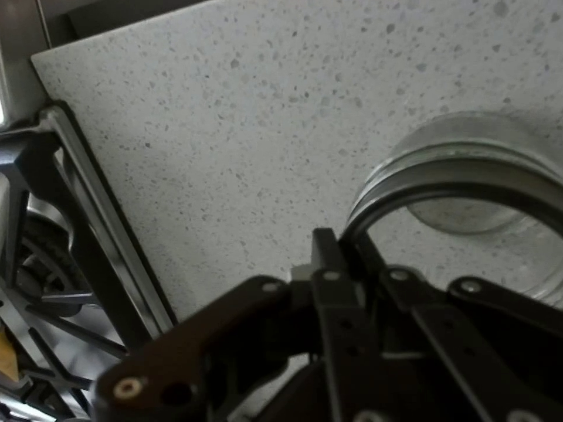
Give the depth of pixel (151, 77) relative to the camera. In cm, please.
Pixel (151, 77) lies at roughly 24.6 centimeters from the camera.
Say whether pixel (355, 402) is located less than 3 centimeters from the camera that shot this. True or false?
False.
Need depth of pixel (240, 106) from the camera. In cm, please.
Pixel (240, 106) appears at a camera distance of 23.6 centimeters.
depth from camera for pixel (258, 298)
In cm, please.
The camera is separated from pixel (258, 298) by 11.3 centimeters.
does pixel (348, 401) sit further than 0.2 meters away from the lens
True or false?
False.
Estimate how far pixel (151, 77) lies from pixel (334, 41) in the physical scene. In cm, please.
The real-world distance between pixel (334, 41) and pixel (151, 77) is approximately 11.0 centimeters.
